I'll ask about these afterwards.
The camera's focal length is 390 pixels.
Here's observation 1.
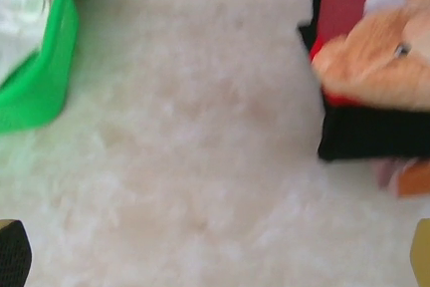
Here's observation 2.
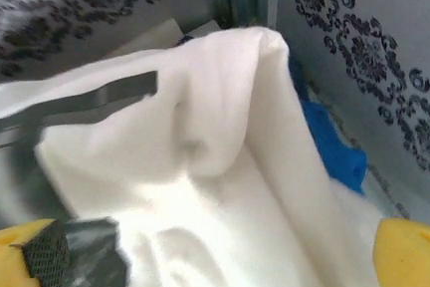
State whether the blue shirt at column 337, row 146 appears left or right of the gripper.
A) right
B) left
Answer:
A) right
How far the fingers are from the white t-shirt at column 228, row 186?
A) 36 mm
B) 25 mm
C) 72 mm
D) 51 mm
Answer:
B) 25 mm
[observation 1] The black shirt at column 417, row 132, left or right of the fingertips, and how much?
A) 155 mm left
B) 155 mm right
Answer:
B) 155 mm right
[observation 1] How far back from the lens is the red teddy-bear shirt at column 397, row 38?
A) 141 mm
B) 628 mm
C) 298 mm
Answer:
C) 298 mm
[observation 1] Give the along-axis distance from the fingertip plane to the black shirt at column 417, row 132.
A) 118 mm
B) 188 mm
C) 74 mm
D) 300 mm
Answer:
B) 188 mm
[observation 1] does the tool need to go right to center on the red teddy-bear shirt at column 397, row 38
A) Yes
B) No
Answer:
A) Yes
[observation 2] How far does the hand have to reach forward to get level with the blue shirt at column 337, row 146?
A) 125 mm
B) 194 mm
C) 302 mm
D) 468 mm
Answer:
A) 125 mm
